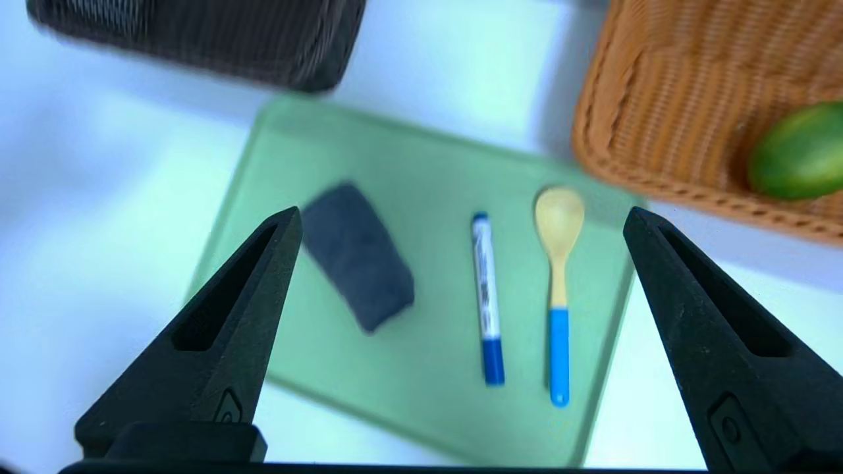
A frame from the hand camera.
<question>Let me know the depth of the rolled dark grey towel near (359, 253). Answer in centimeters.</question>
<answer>35.2 centimeters.</answer>
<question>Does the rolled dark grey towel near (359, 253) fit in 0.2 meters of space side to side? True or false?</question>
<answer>True.</answer>
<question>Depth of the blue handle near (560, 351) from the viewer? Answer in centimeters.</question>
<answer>34.4 centimeters.</answer>
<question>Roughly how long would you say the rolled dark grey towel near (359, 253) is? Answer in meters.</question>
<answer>0.121 meters.</answer>
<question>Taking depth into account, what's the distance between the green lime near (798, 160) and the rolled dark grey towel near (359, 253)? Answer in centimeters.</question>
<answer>33.8 centimeters.</answer>
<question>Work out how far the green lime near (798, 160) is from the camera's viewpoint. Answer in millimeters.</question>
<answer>310 millimeters.</answer>
